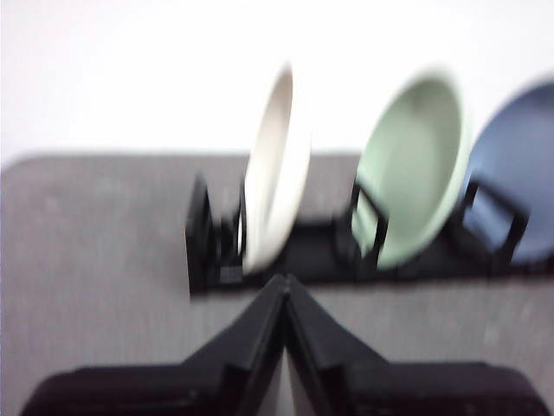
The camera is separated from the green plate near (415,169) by 42.7 centimeters.
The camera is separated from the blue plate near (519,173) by 47.5 centimeters.
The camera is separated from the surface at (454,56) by 74.2 centimeters.
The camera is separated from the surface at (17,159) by 70.9 centimeters.
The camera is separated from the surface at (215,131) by 75.8 centimeters.
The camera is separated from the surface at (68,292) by 39.0 centimeters.
